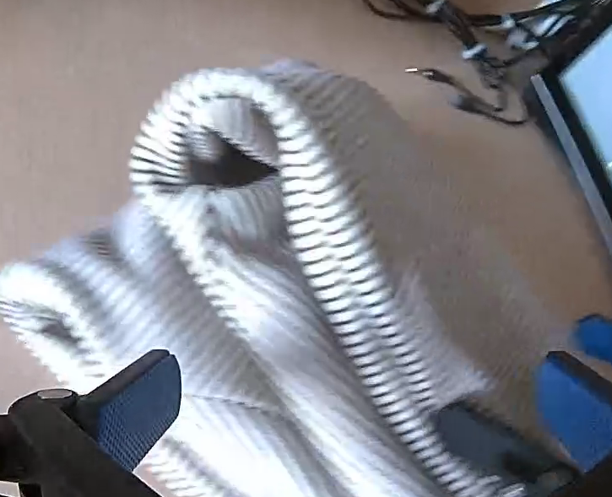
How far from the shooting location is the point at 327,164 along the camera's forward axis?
0.153m

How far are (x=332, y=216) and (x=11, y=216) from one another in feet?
0.432

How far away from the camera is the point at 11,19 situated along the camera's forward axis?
10.27 inches

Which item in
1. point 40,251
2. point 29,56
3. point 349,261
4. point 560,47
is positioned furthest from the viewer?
point 560,47

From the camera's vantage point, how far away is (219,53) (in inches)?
12.91

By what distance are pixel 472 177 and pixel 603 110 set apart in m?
0.146

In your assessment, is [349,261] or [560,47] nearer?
[349,261]

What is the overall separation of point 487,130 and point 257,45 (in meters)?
0.187

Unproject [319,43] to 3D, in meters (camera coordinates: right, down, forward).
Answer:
(0.008, -0.129, 0.382)

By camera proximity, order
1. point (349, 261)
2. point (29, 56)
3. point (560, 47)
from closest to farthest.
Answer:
1. point (349, 261)
2. point (29, 56)
3. point (560, 47)

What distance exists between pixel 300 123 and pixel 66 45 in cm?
17.9

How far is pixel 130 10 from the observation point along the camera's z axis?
307 mm

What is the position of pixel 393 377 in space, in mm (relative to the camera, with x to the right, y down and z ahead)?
(22, 34, 160)

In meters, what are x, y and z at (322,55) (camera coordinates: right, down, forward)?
(0.009, -0.119, 0.378)

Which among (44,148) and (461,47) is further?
(461,47)

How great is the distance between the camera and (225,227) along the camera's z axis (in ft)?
0.554

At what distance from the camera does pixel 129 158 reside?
0.261 m

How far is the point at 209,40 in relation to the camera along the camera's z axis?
12.94 inches

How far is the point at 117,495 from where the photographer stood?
72 millimetres

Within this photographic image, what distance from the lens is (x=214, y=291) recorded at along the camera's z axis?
17.0cm

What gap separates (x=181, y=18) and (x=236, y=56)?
0.124 ft

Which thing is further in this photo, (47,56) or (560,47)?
(560,47)

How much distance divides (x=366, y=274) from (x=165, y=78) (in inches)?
7.30
